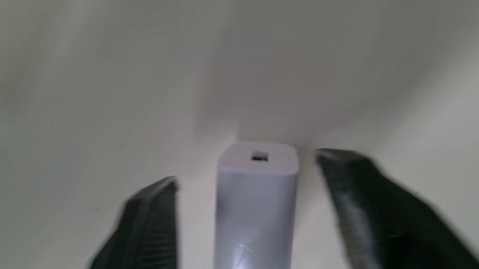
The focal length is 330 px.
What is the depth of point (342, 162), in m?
0.087
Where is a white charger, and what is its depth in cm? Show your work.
Pixel: (257, 227)
Opposite edges: (215, 228), (293, 235)
Size in the image = √((293 - 215)² + (235 - 228)²) = 78 px
Real size ≈ 2.3 cm
Depth = focal length × real size / size in the image = 330 × 2.3 / 78 = 9.7 cm
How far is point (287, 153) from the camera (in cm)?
10.7
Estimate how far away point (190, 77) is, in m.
0.116
